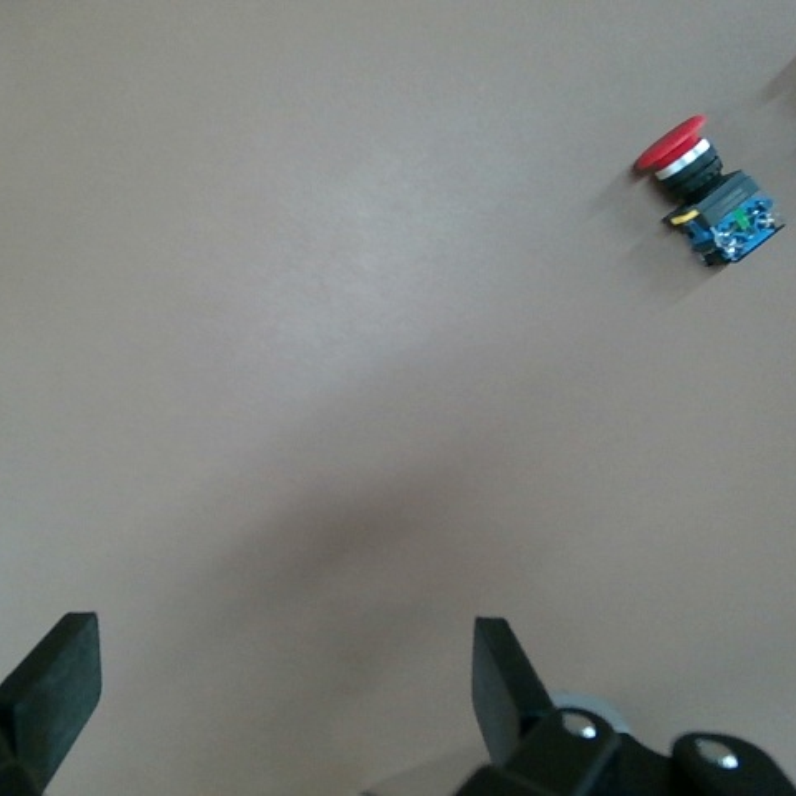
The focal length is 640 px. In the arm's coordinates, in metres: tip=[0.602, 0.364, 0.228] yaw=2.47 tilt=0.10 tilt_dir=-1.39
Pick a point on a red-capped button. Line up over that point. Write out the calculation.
Red-capped button: pixel (682, 140)
Spot straight below the gripper: (341, 477)
Gap right in the image: about 0.187 m
Gap up in the image: about 0.188 m
Image right, in the arm's axes = (cos(yaw), sin(yaw)) = (cos(2.47), sin(2.47)) = (-0.783, 0.622)
Image up, in the arm's axes = (-sin(yaw), cos(yaw)) = (-0.622, -0.783)
Move = gap right * image right + gap up * image up = 0.187 * (-0.783, 0.622) + 0.188 * (-0.622, -0.783) = (-0.263, -0.031) m
Goal = tip + move = (0.602, 0.364) + (-0.263, -0.031) = (0.339, 0.333) m
Distance to move = sqrt((-0.263)^2 + (-0.031)^2) = 0.265 m
Lined up before the move (within 0.02 m)? 0.265 >= 0.02, so no
